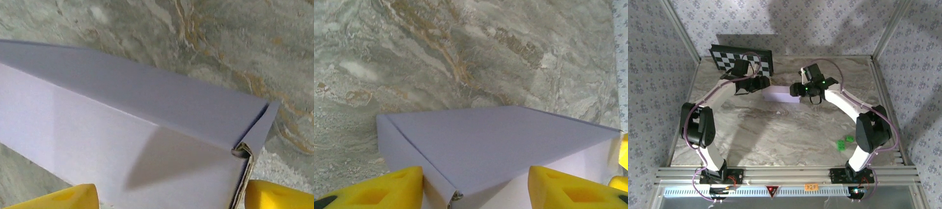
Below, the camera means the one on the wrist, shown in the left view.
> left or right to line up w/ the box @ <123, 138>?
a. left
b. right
a.
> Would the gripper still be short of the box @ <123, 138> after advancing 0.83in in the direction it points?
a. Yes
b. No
b.
